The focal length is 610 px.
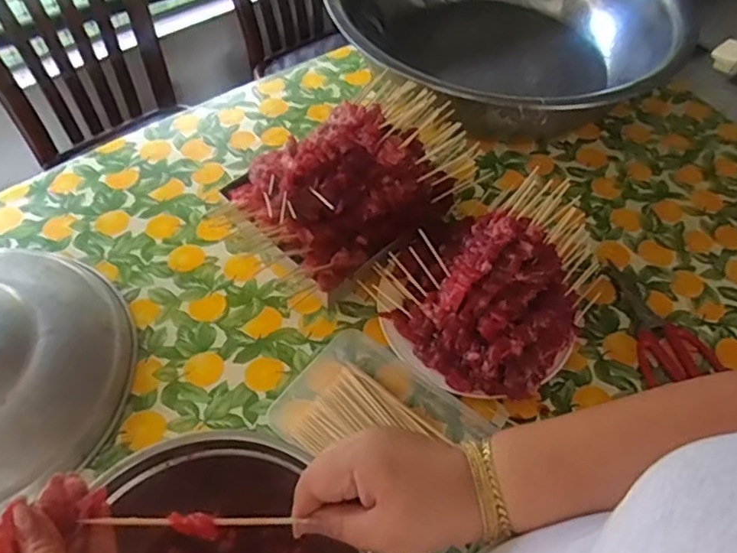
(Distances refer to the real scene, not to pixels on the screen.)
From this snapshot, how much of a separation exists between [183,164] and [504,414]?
2.018 feet

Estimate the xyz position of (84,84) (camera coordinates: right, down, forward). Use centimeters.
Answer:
(-64.7, -43.8, 137.6)

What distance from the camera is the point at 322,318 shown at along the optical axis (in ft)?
2.63

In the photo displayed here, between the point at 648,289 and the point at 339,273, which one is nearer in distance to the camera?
the point at 339,273

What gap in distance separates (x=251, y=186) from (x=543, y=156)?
49.4 centimetres

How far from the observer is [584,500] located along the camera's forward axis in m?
0.37

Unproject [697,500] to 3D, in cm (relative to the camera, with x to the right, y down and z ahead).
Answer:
(12.6, 8.6, 23.3)

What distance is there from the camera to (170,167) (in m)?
0.96

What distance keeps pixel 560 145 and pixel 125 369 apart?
0.76 meters

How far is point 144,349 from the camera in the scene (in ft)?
2.50

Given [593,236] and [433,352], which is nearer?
[433,352]

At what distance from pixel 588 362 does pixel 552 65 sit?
0.66 metres

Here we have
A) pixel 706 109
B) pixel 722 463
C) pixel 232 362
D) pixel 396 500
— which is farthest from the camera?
pixel 706 109

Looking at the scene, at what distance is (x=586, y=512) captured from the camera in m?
0.37

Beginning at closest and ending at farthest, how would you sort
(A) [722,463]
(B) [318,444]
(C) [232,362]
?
1. (A) [722,463]
2. (B) [318,444]
3. (C) [232,362]

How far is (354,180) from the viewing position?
773 millimetres

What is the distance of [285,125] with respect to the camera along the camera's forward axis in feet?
3.36

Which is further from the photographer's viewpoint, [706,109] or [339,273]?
[706,109]

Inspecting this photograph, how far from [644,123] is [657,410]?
84.4 centimetres

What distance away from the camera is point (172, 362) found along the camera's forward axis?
0.75 metres

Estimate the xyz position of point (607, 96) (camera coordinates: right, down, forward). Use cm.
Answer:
(35.3, -26.6, 87.8)

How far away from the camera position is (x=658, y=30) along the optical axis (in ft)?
3.42

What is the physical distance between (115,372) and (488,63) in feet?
2.92
